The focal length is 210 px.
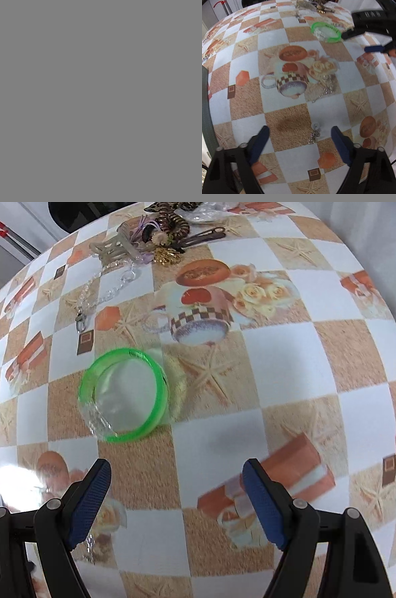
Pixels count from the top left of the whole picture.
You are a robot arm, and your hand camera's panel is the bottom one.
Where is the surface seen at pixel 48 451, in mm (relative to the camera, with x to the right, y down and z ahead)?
(-149, 51, 163)

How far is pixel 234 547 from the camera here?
124 millimetres

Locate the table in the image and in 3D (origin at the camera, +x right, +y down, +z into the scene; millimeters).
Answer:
(299,347), at (82, -42, 148)

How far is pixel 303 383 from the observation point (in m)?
0.142

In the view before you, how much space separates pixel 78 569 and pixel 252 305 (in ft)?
1.004

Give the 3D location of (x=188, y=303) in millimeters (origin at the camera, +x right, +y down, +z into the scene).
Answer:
(-7, -85, 170)

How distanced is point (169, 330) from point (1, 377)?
271mm

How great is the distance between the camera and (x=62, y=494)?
0.151m

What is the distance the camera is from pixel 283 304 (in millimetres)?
157

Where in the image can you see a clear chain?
(128, 276)

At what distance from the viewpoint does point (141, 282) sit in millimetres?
185

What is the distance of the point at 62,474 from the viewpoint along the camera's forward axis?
0.155 meters

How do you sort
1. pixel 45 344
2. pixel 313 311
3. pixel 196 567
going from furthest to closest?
pixel 45 344 > pixel 313 311 > pixel 196 567

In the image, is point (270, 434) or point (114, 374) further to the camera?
point (114, 374)

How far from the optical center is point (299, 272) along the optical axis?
16.2cm

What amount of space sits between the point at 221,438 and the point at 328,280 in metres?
0.195

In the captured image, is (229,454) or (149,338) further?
(149,338)

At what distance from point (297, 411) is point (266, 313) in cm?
8.4

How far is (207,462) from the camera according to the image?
14.1 centimetres
